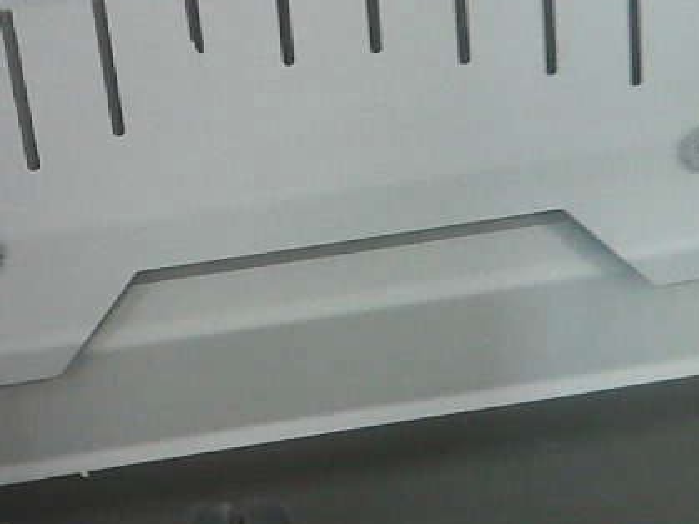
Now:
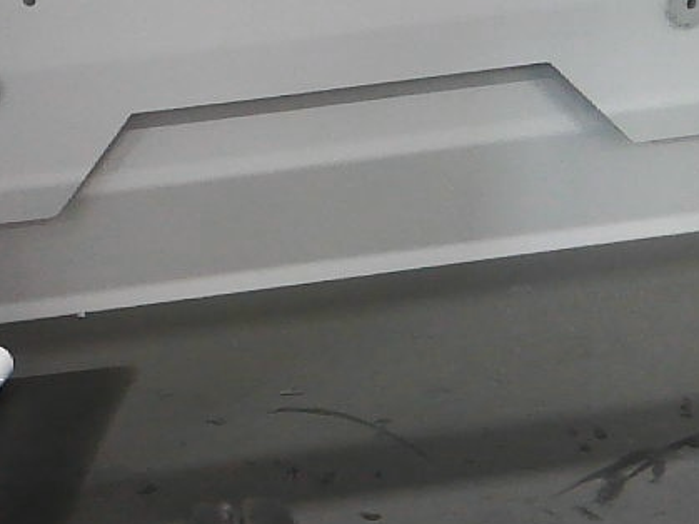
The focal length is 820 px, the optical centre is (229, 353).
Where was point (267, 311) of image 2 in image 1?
[281, 472]
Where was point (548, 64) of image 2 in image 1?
[561, 210]
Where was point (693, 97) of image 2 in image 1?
out of view
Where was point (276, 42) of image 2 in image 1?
[282, 198]
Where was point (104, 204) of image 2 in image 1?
[109, 361]
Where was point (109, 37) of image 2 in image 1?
[113, 199]
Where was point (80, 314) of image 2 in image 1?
[84, 474]
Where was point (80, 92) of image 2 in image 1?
[84, 253]
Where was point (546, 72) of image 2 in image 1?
[560, 218]
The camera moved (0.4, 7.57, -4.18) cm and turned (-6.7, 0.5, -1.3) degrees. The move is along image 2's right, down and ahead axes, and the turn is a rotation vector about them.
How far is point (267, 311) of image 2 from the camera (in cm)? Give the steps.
Match in image 1: (281, 472)
Lens distortion: small
Corrected for the turn = (281, 472) rotated by (6.7, -0.5, 1.3) degrees = (272, 376)
Shift in y = 376 - 311 = 65 px
Pixels from centre = 376 - 353 = 23 px
Depth = (focal length × move down - pixels from centre × move ahead) / shift = (820 × 7.57 - 23 × (-4.18)) / 65 = (6207.4 - (-96.14)) / 65 = 6303.54 / 65 = 97.0 cm
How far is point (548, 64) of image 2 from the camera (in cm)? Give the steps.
Match in image 1: (561, 210)
Lens distortion: small
Corrected for the turn = (561, 210) rotated by (6.7, -0.5, 1.3) degrees = (566, 117)
Shift in y = 117 - 64 = 53 px
Pixels from centre = 117 - 353 = -236 px
Depth = (focal length × move down - pixels from centre × move ahead) / shift = (820 × 7.57 - (-236) × (-4.18)) / 53 = (6207.4 - 986.48) / 53 = 5220.92 / 53 = 98.5 cm
